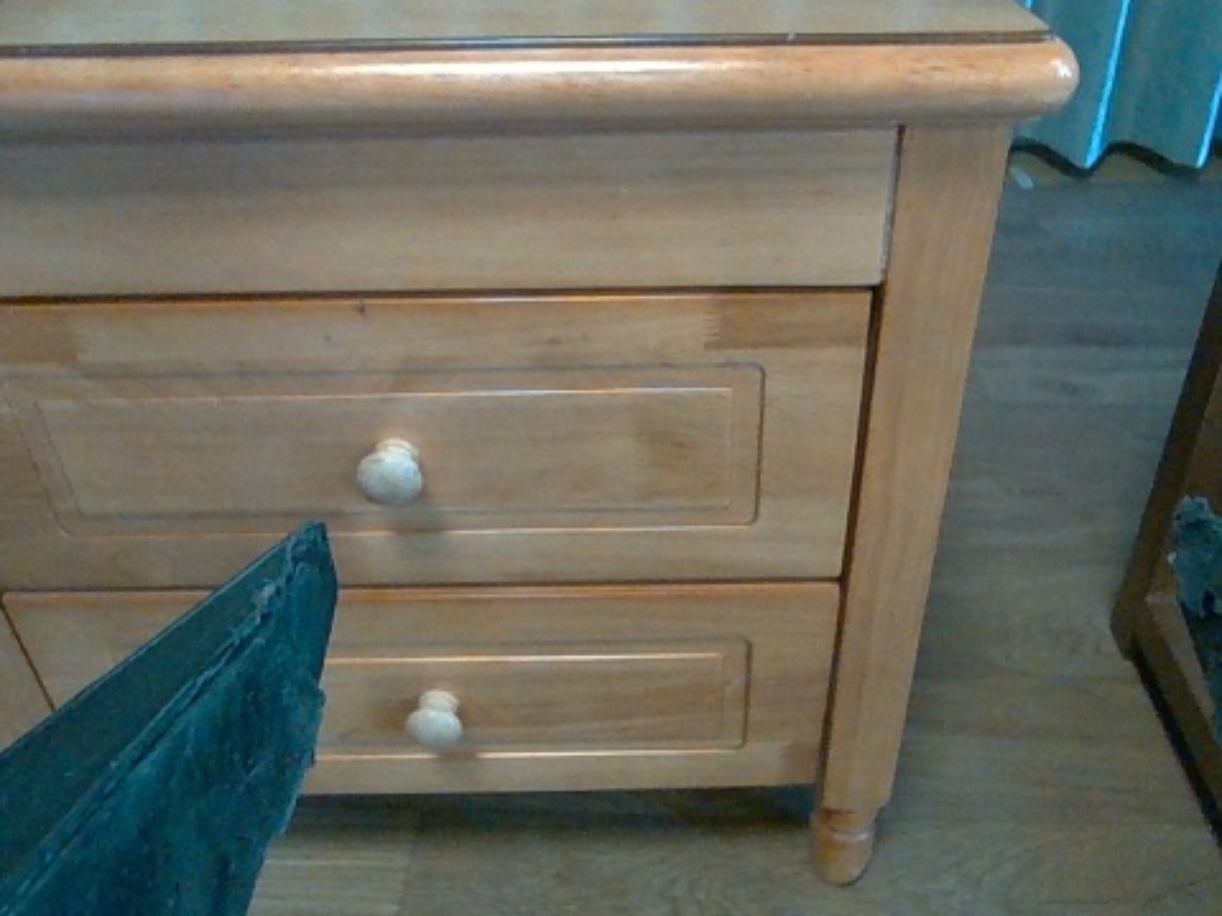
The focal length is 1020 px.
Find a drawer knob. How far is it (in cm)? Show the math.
Position in the image: (389, 475)
Edges: (358, 472), (422, 472)
Apparent size = 422 - 358 = 64 px
True size ≈ 2.4 cm
Distance = focal length · true size / apparent size = 1020 · 2.4 / 64 = 38.2 cm
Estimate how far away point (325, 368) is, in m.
0.382
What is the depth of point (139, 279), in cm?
35.9
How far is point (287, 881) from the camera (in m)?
0.584
